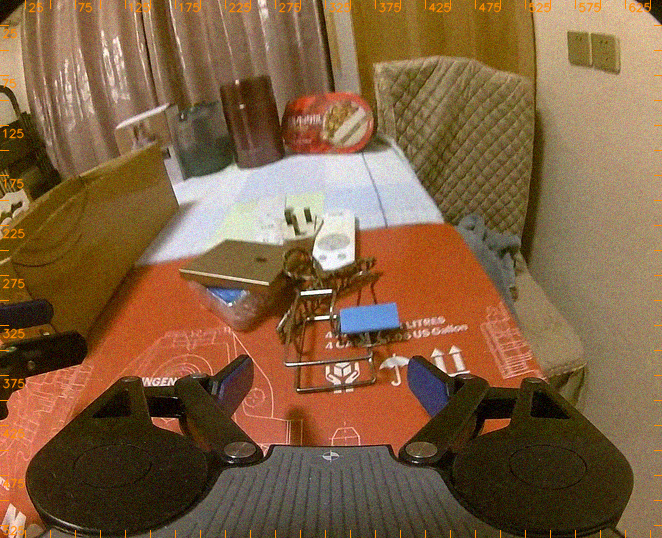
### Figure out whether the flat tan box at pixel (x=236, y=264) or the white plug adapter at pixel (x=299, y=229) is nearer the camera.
The flat tan box, it seems.

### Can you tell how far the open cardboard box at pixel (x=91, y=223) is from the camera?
Depth: 0.280 m.

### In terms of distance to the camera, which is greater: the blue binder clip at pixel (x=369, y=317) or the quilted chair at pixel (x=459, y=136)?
The farther one is the quilted chair.

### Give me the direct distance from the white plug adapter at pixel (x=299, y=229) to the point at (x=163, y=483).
My estimate is 0.306 m.

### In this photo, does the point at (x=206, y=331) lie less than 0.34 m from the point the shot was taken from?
yes

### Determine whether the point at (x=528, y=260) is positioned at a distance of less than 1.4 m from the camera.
yes

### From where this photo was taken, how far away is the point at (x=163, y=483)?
About 0.042 m from the camera.

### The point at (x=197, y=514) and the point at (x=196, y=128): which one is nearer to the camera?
It's the point at (x=197, y=514).

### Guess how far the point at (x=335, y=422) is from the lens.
0.179 m.

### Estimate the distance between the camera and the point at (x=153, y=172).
Roughly 0.412 m from the viewpoint.

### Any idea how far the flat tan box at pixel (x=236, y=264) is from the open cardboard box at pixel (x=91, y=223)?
roughly 0.205 m

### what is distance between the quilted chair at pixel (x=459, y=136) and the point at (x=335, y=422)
The distance is about 0.695 m.

